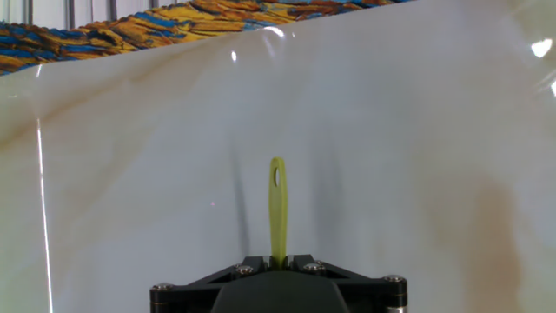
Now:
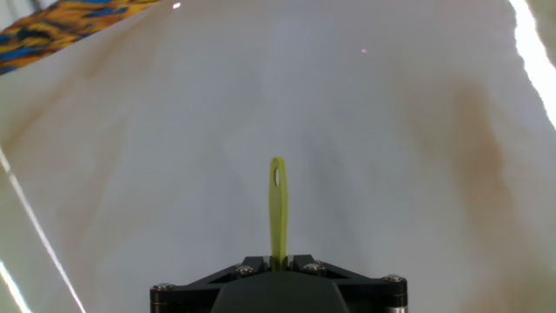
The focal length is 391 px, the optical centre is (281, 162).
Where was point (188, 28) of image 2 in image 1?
[233, 63]
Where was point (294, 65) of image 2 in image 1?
[320, 118]
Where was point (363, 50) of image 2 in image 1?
[391, 121]
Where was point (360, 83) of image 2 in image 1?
[381, 151]
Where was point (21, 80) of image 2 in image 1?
[76, 71]
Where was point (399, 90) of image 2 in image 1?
[419, 168]
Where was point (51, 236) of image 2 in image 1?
[45, 215]
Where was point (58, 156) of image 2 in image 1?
[81, 143]
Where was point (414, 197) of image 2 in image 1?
[411, 284]
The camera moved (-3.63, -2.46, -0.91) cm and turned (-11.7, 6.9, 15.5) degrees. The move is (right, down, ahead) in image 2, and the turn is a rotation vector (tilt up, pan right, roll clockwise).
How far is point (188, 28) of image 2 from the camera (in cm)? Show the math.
In image 1: (233, 63)
Lens distortion: small
With the camera's turn undone = (233, 63) rotated by (11.7, -6.9, -15.5) degrees = (140, -6)
Parallax in x = 140 - 188 = -48 px
Pixels from centre = 140 - 281 = -141 px
Depth = (focal length · move right - pixels from centre · move ahead) / parallax = (391 · (-3.63) - (-141) · (-0.91)) / (-48) = (-1419.33 - 128.31) / (-48) = -1547.64 / (-48) = 32.2 cm
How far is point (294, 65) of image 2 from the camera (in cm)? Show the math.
In image 1: (320, 118)
Lens distortion: small
With the camera's turn undone = (320, 118) rotated by (11.7, -6.9, -15.5) degrees = (249, 32)
Parallax in x = 249 - 294 = -45 px
Pixels from centre = 249 - 281 = -32 px
Depth = (focal length · move right - pixels from centre · move ahead) / parallax = (391 · (-3.63) - (-32) · (-0.91)) / (-45) = (-1419.33 - 29.12) / (-45) = -1448.45 / (-45) = 32.2 cm
